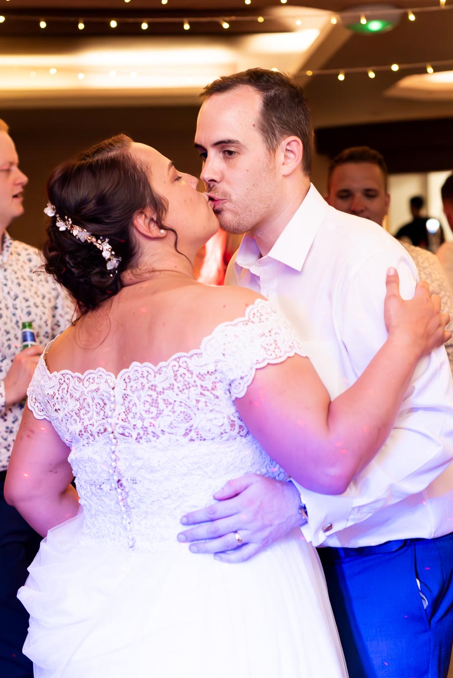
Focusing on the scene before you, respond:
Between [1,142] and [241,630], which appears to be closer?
[241,630]

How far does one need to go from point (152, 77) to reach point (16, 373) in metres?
4.27

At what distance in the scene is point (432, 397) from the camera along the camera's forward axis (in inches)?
56.5

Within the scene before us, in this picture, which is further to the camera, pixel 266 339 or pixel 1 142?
pixel 1 142

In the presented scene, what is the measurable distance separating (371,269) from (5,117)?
16.1 feet

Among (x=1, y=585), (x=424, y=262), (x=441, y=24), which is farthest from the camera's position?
(x=441, y=24)

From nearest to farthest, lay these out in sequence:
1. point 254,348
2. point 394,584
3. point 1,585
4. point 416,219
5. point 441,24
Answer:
point 254,348
point 394,584
point 1,585
point 441,24
point 416,219

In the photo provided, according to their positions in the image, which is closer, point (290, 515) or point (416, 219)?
point (290, 515)

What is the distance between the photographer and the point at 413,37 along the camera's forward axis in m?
6.03

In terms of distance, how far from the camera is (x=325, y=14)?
5074mm

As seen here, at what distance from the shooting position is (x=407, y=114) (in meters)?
7.12

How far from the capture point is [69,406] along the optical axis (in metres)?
1.36

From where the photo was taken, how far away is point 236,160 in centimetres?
162

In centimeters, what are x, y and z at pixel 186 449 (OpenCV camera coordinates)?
(-6, 17, 130)

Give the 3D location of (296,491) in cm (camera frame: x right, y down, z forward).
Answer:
(11, 25, 137)

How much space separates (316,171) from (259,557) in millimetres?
5933

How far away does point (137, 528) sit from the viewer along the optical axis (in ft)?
4.51

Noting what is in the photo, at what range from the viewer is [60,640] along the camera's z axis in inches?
54.0

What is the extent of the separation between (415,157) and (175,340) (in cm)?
657

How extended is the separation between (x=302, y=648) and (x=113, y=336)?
1.85ft

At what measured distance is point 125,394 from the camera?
4.22 ft

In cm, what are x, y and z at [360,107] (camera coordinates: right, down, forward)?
(112, -194, 701)

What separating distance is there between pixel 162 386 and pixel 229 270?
2.32ft
